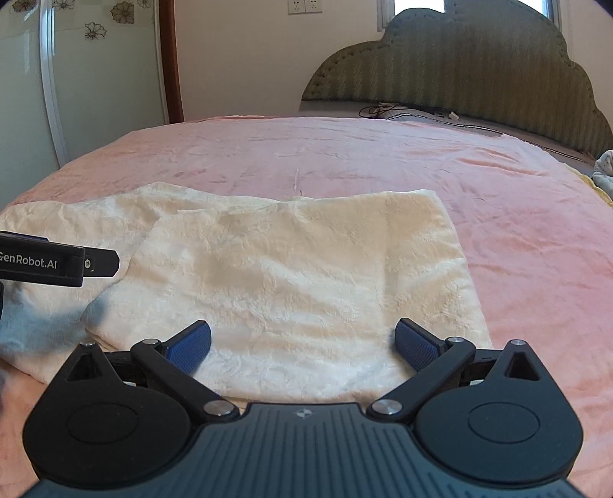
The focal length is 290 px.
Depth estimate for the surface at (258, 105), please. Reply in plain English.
1385 mm or so.
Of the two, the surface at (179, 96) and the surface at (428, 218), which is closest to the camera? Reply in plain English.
Closer: the surface at (428, 218)
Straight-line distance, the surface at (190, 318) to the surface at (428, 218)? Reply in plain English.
Somewhere around 172 mm.
